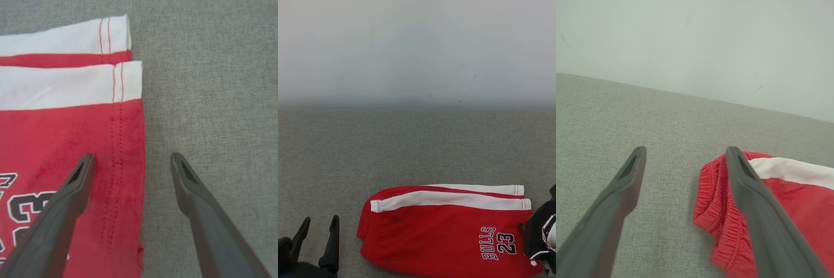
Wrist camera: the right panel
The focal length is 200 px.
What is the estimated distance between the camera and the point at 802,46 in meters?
0.562

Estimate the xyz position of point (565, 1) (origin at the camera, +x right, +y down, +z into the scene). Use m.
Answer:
(-0.307, -0.328, 0.434)

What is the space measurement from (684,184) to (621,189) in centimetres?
16.3

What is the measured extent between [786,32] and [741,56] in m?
0.132

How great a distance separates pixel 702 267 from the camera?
0.607 ft

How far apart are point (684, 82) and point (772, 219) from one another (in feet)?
1.844

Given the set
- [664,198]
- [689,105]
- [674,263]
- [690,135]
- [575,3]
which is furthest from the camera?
[575,3]

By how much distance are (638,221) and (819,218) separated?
0.198m

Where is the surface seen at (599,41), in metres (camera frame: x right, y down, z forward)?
(-0.249, -0.254, 0.497)

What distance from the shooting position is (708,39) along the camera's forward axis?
524 mm

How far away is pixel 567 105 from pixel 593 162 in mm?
137

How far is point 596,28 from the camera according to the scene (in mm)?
478

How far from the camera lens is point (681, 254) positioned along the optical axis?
0.187 metres

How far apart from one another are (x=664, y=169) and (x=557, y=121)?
16.9 centimetres

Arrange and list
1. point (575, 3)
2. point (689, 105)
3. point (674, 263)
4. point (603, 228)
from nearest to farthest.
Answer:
point (603, 228) → point (674, 263) → point (689, 105) → point (575, 3)

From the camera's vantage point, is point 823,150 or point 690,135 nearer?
point 690,135

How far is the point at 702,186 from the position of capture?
212mm

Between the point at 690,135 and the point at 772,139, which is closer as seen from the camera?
the point at 690,135

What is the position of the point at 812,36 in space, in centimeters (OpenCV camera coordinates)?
(32.2, -28.1, 54.9)

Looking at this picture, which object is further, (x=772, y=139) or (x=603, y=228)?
(x=772, y=139)

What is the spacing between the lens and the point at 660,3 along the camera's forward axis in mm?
462

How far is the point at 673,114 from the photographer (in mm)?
348

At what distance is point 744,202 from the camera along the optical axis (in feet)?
0.270
